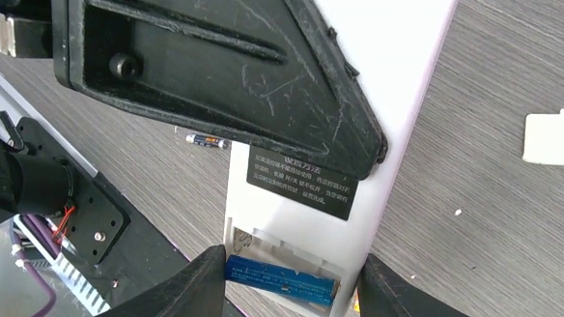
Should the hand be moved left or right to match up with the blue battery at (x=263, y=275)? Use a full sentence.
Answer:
Compared with the jaws, the blue battery at (x=263, y=275) is off to the left.
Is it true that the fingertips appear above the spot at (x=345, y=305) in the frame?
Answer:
Yes.
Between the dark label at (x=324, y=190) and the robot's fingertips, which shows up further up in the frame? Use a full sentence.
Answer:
In the frame, the dark label at (x=324, y=190) appears further up.
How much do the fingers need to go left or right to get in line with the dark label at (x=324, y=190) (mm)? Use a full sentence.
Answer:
To be in line with the dark label at (x=324, y=190), the fingertips should slide 11 mm right.
